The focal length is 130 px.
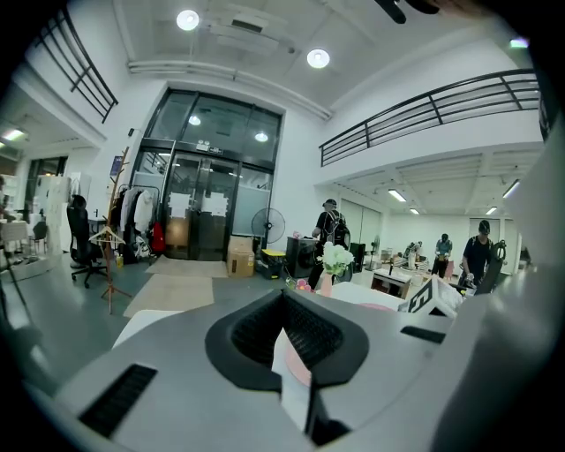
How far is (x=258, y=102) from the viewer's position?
3.354 meters

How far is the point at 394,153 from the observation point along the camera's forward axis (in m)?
1.995

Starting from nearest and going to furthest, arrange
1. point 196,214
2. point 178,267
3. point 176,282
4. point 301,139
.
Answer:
1. point 176,282
2. point 178,267
3. point 196,214
4. point 301,139

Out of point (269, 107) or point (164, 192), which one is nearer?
point (164, 192)

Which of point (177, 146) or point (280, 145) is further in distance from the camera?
point (280, 145)

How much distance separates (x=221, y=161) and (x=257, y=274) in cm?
296.8

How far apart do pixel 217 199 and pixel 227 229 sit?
0.835m

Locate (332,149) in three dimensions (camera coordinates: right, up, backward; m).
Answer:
(1.575, 2.318, -3.735)

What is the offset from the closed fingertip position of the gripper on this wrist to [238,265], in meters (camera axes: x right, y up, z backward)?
(-0.881, -0.791, -2.487)

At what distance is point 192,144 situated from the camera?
2756 millimetres

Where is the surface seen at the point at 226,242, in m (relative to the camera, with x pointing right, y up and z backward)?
(-1.447, -0.484, -3.351)

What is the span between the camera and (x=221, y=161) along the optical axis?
10.420 feet

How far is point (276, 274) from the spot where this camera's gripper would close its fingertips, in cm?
290.5

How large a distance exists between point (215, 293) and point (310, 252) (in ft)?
7.224

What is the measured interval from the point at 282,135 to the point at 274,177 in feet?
4.443

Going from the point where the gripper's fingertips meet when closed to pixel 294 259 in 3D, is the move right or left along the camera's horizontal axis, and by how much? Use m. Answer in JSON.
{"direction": "right", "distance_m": 0.284}

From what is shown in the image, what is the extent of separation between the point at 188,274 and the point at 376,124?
527.2cm

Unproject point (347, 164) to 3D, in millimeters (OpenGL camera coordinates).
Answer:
(1667, 1510, -3062)

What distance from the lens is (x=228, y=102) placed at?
10.311 ft

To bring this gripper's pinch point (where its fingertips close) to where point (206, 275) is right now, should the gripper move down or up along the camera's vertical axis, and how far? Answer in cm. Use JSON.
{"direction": "down", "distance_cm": 98.3}

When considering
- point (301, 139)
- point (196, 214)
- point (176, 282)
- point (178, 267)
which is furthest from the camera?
point (301, 139)

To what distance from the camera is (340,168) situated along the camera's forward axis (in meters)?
3.253

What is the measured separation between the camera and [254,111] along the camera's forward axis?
3524mm

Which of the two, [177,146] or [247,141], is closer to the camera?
[177,146]

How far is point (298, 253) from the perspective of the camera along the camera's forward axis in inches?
118.51

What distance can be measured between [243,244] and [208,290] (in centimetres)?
130.6

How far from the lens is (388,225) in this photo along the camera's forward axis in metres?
6.338
